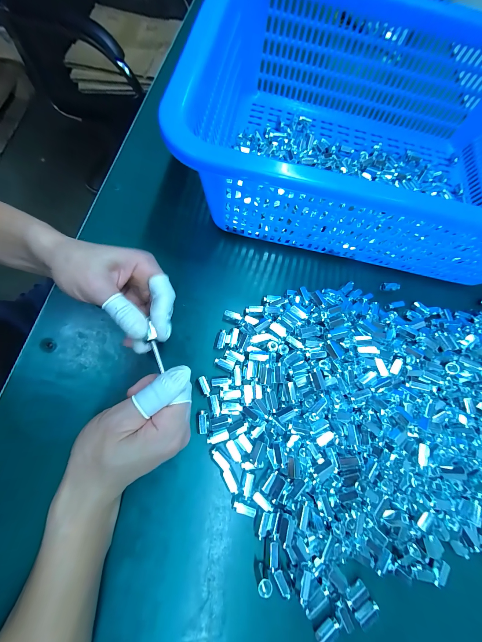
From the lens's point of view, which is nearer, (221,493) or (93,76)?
(221,493)

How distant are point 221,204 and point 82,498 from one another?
27.5 centimetres

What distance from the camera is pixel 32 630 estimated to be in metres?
0.141

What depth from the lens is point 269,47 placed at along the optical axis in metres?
0.342

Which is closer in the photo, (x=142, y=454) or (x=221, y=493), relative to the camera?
(x=142, y=454)

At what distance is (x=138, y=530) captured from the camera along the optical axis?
20.7 cm

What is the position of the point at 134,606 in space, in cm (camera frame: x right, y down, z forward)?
(-8.6, 23.2, 19.0)

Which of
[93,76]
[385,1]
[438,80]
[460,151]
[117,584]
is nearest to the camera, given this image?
[117,584]

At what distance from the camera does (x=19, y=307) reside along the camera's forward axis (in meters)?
0.391

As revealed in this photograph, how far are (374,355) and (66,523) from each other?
292 millimetres

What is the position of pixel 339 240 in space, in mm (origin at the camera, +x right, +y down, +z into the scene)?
(115, -94, 271)

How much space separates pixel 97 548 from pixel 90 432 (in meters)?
0.085

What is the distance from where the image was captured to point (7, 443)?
0.217 m

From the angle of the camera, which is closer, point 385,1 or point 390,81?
point 385,1

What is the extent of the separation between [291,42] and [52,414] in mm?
572

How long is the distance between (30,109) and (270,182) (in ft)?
5.689

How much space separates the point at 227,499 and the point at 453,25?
0.631 m

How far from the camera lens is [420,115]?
387 mm

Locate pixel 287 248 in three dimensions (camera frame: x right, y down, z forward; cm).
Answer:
(6.1, -9.7, 31.1)

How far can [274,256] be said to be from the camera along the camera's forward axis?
32.6cm

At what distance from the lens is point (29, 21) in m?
0.613

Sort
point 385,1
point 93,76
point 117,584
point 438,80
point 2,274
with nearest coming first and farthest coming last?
point 117,584
point 385,1
point 438,80
point 93,76
point 2,274

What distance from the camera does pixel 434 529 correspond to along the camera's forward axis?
214 millimetres
